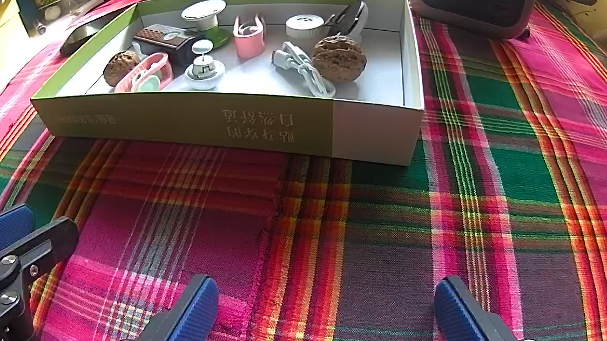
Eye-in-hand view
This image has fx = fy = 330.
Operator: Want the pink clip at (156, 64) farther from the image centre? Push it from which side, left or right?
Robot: right
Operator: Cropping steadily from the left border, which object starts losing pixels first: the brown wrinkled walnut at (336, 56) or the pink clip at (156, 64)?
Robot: the pink clip
